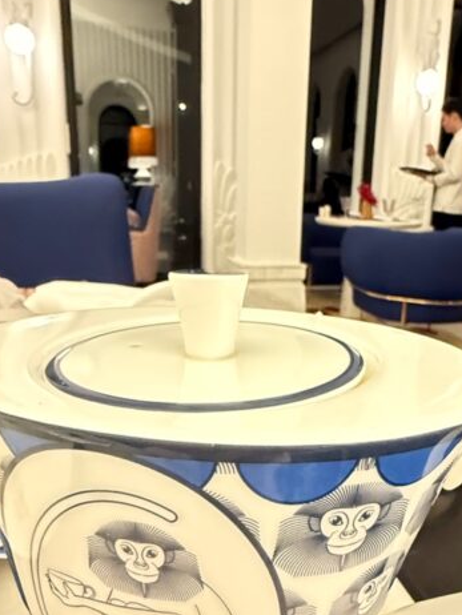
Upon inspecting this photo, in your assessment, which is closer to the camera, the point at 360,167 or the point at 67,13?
the point at 67,13

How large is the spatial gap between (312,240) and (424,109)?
130cm

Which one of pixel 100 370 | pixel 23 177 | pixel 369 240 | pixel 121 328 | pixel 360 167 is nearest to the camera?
pixel 100 370

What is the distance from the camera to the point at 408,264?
8.90 feet

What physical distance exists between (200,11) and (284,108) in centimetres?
142

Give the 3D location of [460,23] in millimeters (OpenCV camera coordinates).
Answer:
(1806, -2215, 4761)

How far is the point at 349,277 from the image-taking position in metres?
3.02

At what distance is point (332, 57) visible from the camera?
521cm

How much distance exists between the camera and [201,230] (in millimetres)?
4301

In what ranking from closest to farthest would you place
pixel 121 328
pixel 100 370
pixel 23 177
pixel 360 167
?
pixel 100 370 < pixel 121 328 < pixel 23 177 < pixel 360 167

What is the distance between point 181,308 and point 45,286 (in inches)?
15.6

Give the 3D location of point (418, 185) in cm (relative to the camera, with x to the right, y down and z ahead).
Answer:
(141, -90, 449)

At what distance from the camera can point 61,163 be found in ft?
12.7

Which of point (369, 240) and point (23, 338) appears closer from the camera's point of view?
point (23, 338)

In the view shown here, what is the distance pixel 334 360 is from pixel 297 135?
3.01 meters

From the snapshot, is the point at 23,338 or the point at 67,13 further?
the point at 67,13

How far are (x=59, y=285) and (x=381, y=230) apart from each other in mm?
2349

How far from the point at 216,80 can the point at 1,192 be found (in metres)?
2.95

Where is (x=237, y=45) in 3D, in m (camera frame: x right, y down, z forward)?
(0.05, -1.44, 3.47)

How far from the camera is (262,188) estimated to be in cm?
313

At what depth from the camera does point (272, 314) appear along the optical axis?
0.30 metres

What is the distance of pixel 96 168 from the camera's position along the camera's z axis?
448 cm

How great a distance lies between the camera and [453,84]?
4913 millimetres
